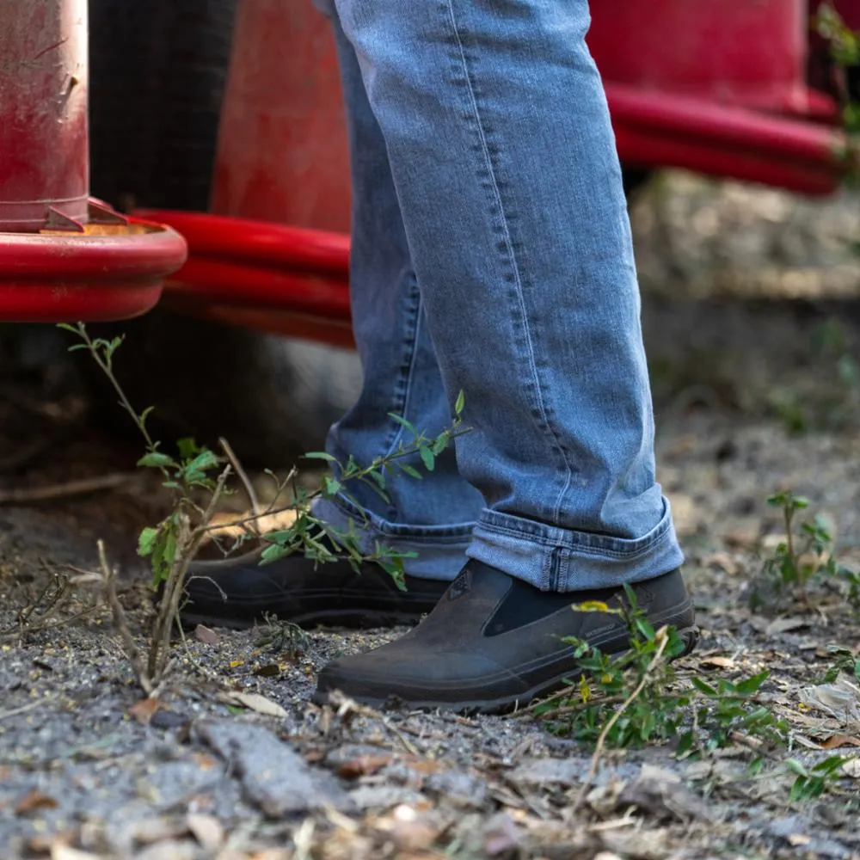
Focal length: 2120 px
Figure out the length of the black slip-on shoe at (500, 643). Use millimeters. Estimated 289mm.
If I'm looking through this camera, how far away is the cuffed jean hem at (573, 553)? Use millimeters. Its depth is about 1597mm.
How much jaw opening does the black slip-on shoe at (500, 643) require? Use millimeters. Around 112mm, I'd say.
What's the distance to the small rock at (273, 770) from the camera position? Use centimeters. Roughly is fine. 142cm from the camera.
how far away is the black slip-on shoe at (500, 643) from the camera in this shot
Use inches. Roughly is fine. 63in or so.
